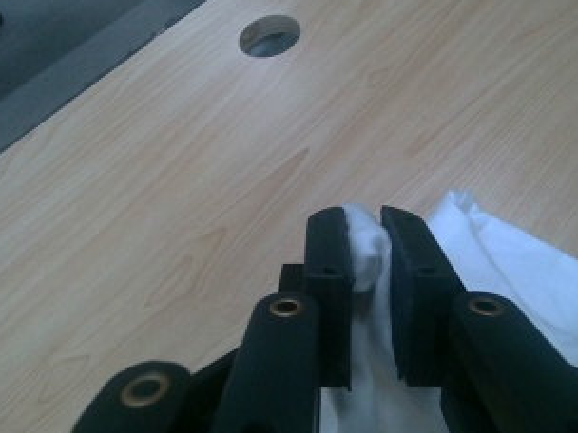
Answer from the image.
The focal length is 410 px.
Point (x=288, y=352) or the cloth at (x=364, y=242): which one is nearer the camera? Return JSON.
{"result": "point (x=288, y=352)"}
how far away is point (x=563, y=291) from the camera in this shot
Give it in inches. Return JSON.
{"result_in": 7.4}
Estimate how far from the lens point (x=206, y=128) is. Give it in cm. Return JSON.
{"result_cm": 29.1}
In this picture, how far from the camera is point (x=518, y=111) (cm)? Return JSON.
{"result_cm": 24.2}
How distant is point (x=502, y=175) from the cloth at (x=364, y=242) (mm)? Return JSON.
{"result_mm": 165}
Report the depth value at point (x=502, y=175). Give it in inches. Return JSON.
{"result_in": 8.8}
